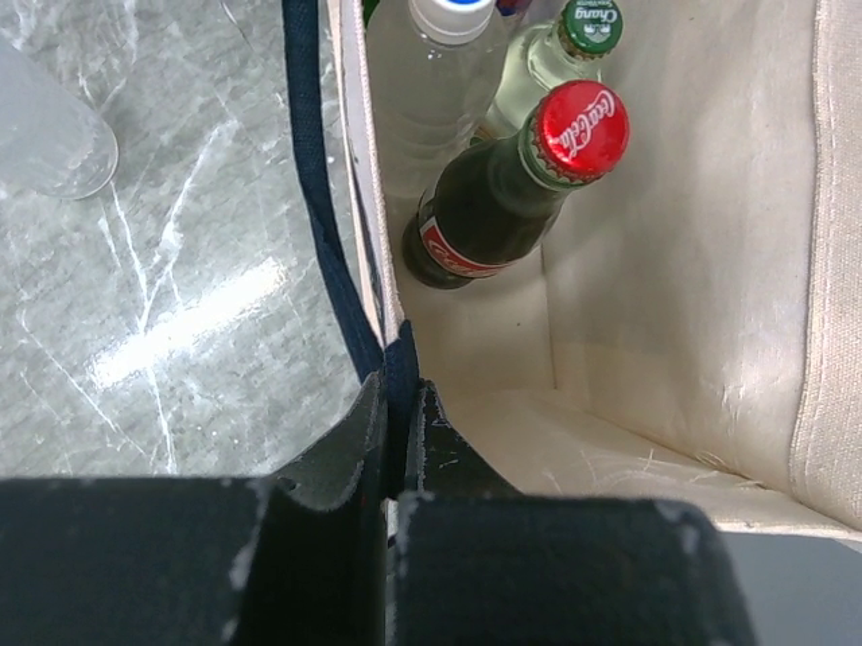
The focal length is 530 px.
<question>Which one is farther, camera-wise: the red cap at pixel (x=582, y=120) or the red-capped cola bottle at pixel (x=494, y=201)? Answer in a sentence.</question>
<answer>Between the red cap at pixel (x=582, y=120) and the red-capped cola bottle at pixel (x=494, y=201), the more distant from the lens is the red-capped cola bottle.</answer>
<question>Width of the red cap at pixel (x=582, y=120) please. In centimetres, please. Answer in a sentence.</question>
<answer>The red cap at pixel (x=582, y=120) has a width of 2.6 cm.</answer>
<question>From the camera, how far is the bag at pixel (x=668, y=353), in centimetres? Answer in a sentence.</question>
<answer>The camera is separated from the bag at pixel (x=668, y=353) by 24.9 cm.</answer>
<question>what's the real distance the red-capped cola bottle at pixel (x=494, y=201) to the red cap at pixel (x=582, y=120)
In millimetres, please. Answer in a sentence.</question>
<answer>The red cap at pixel (x=582, y=120) lies at a distance from the red-capped cola bottle at pixel (x=494, y=201) of about 56 mm.</answer>
